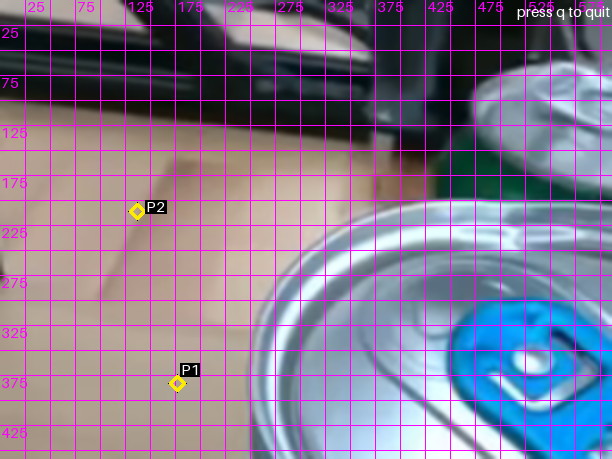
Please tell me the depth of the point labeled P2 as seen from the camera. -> approx. 458 mm
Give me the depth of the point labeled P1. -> approx. 289 mm
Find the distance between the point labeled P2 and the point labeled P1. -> approx. 183 mm
